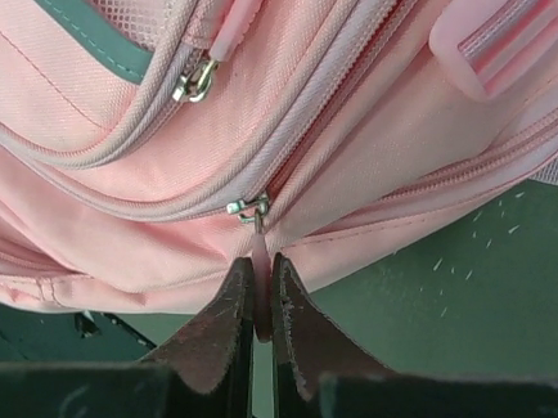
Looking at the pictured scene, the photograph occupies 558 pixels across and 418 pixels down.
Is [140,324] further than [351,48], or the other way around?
[140,324]

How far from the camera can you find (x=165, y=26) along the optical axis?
13.2 centimetres

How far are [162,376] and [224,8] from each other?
0.112m

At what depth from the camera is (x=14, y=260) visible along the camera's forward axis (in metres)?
0.243

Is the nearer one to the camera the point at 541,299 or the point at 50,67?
the point at 50,67

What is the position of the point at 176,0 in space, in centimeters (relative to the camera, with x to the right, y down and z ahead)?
(-2.6, -5.3, 12.6)

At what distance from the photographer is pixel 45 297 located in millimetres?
235

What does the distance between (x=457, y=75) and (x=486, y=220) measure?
86 millimetres

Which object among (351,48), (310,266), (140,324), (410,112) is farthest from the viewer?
(140,324)

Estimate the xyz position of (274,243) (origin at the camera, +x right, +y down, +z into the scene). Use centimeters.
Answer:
(-0.1, 1.1, 16.5)

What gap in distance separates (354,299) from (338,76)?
0.129 metres

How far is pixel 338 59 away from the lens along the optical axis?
12.5 cm

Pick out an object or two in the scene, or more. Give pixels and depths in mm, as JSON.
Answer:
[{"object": "metal slider", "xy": [248, 207], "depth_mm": 155}]

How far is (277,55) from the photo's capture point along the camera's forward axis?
130 mm

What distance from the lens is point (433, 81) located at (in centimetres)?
14.4

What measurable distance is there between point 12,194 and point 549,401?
244 mm

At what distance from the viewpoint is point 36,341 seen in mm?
330

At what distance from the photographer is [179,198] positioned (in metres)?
0.162
